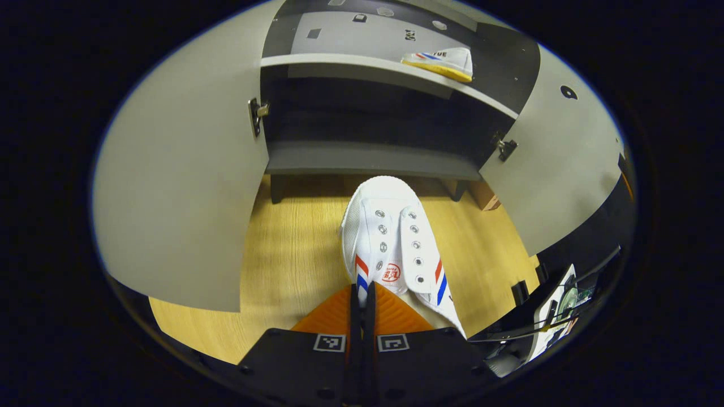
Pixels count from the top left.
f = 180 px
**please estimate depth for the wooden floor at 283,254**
The wooden floor at 283,254 sits about 0.227m away.

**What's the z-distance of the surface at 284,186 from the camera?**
I'd estimate 0.298m.

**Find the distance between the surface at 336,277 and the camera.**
Around 0.222m.

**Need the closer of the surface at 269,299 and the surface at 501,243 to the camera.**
The surface at 269,299 is nearer the lens.

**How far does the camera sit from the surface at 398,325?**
Estimated at 0.066m.

